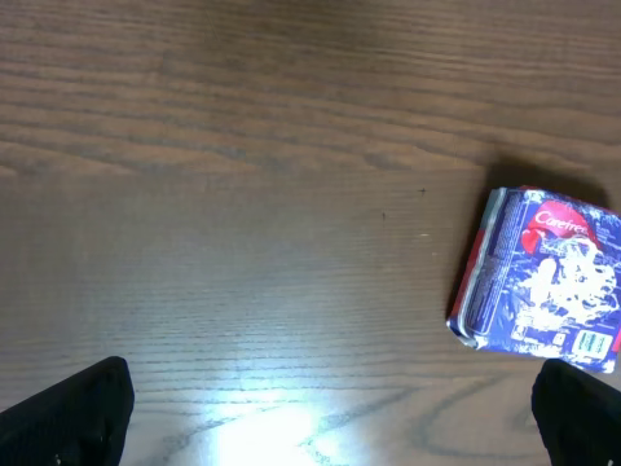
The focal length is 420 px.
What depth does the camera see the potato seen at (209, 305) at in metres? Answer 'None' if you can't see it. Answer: None
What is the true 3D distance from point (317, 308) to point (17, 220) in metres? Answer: 0.215 metres
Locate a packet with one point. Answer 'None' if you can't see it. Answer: (551, 288)
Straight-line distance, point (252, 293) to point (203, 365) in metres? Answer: 0.065 metres
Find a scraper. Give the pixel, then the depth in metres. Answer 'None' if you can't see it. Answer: None
